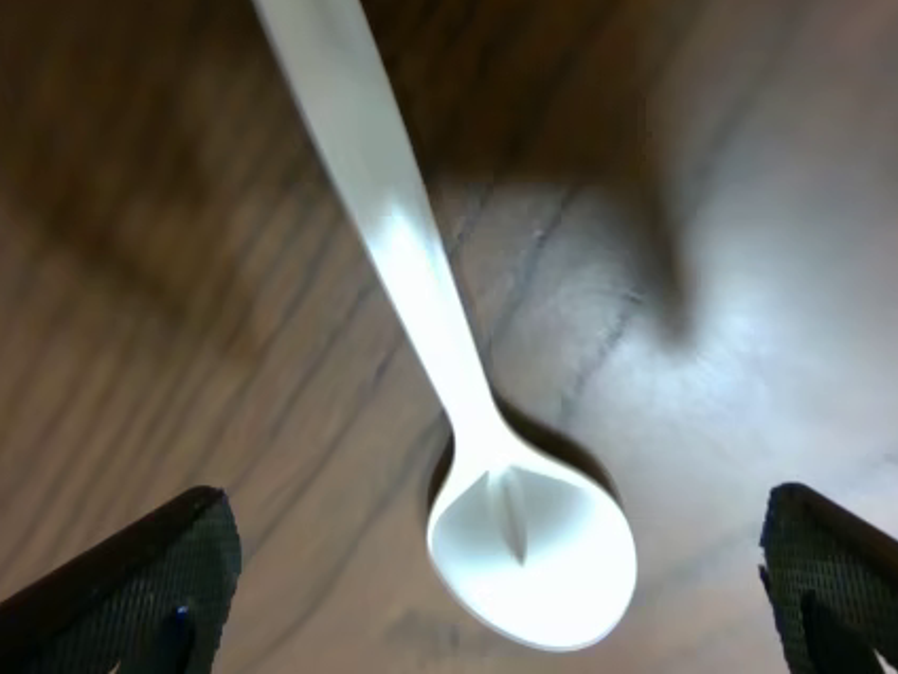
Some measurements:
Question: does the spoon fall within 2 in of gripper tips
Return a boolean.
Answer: True

